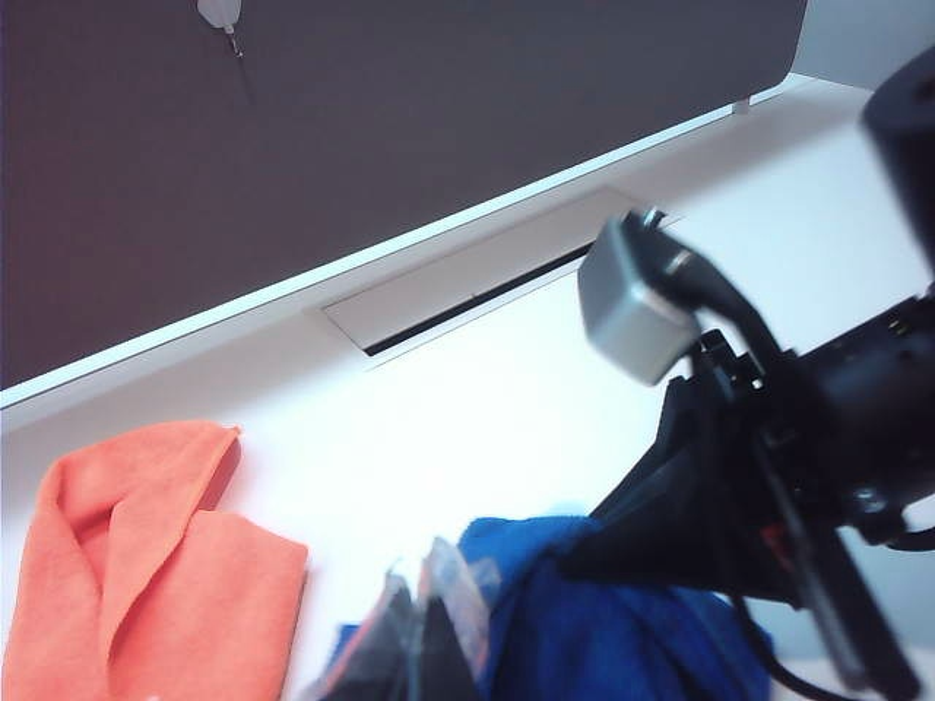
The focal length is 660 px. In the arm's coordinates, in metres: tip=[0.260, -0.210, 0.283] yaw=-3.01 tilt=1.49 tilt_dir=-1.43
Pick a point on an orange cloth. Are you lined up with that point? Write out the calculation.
Orange cloth: pixel (146, 571)
Spot straight below the gripper: below the image
Gap right in the image: about -0.200 m
Gap up in the image: about 0.181 m
Image right, in the arm's axes = (cos(yaw), sin(yaw)) = (cos(-3.01), sin(-3.01)) = (-0.991, -0.131)
Image up, in the arm's axes = (-sin(yaw), cos(yaw)) = (0.131, -0.991)
Move = gap right * image right + gap up * image up = -0.200 * (-0.991, -0.131) + 0.181 * (0.131, -0.991) = (0.222, -0.153) m
Target = tip + move = (0.260, -0.210) + (0.222, -0.153) = (0.482, -0.363) m
Distance to move = sqrt(0.222^2 + (-0.153)^2) = 0.270 m
Lined up (within 0.02 m)? 0.270 >= 0.02, so no
